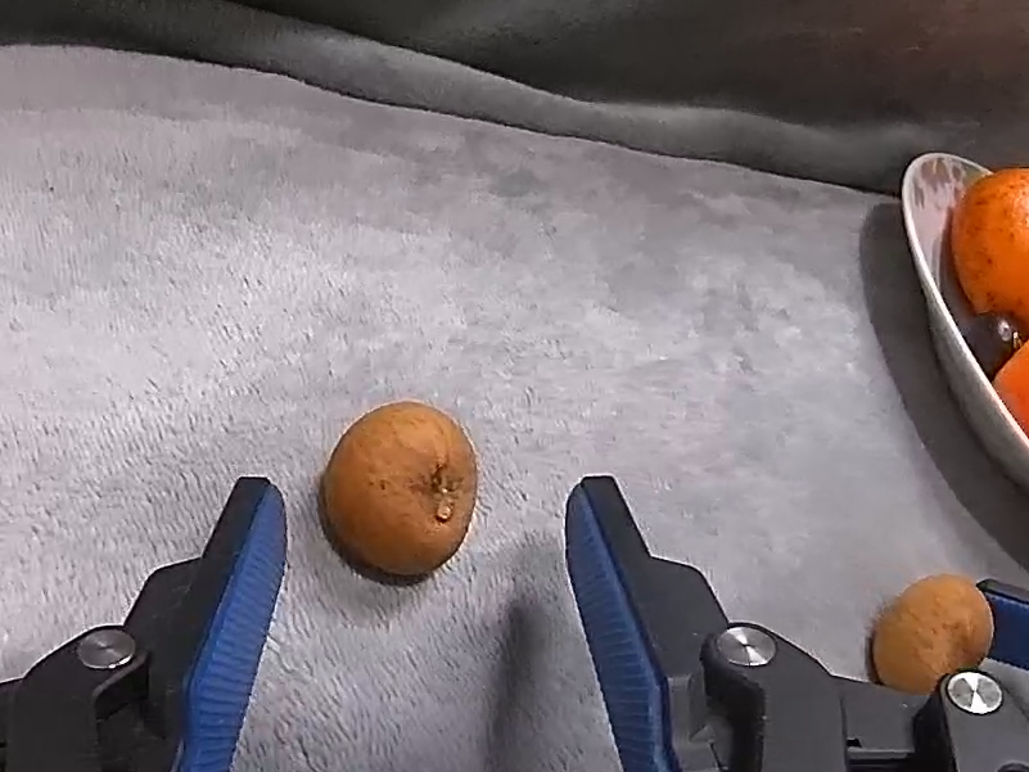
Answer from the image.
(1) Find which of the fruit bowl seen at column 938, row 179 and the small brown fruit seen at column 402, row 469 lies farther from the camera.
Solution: The fruit bowl
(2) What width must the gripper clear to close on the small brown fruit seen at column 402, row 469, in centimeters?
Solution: 2.4 centimeters
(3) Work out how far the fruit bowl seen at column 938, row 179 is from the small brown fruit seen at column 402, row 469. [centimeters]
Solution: 24.1 centimeters
